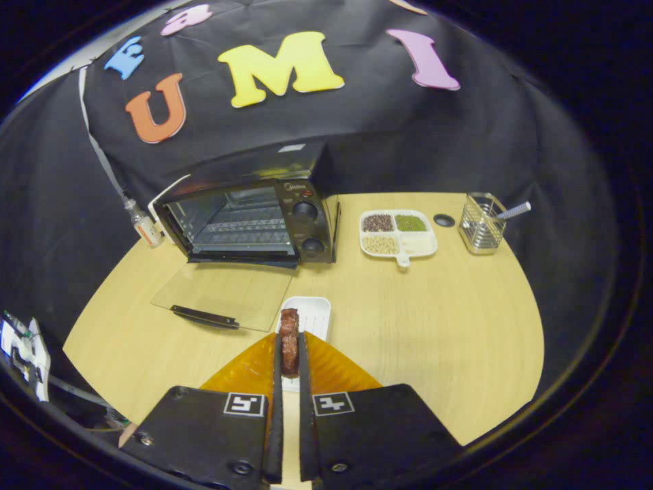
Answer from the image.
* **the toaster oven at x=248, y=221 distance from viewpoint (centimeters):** 49.7
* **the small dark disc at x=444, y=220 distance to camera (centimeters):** 49.1
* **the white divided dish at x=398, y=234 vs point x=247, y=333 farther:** white divided dish at x=398, y=234
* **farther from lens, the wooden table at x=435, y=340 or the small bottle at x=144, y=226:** small bottle
